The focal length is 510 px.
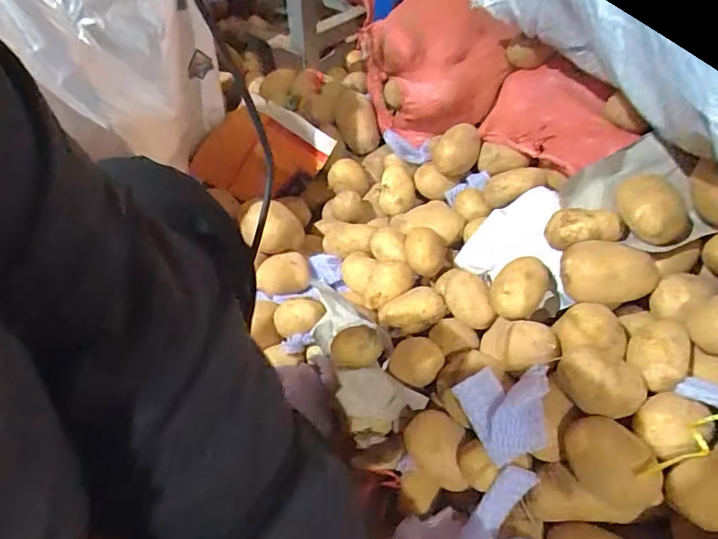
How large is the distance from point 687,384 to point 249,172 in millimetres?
740

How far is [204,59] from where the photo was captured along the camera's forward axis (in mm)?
817

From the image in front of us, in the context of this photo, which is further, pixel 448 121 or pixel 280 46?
pixel 280 46

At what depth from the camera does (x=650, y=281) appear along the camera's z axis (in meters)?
0.575

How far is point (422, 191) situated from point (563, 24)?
0.325 meters

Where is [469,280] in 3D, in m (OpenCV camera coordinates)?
(0.138, 0.014, 0.638)

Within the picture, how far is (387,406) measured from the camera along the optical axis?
0.666 meters

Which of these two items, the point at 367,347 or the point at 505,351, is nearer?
the point at 505,351

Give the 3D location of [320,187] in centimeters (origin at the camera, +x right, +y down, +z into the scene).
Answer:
(-7.3, -15.5, 96.6)

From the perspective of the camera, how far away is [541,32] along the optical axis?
0.813 meters

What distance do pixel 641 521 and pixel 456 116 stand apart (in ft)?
2.064

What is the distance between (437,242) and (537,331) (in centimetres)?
21.3

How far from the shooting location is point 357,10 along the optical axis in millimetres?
1204

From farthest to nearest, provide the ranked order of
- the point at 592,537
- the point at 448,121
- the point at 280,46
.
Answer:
the point at 280,46 → the point at 448,121 → the point at 592,537

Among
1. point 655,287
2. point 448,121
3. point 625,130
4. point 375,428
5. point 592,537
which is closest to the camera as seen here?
point 592,537

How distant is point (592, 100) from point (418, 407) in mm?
573

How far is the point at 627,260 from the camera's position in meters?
0.571

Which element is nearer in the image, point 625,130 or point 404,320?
point 404,320

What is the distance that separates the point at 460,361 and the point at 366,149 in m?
0.499

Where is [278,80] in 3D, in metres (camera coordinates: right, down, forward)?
(-0.162, -0.377, 1.027)

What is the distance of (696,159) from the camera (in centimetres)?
64.0

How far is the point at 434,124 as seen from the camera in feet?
2.894

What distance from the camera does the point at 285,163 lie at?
888mm
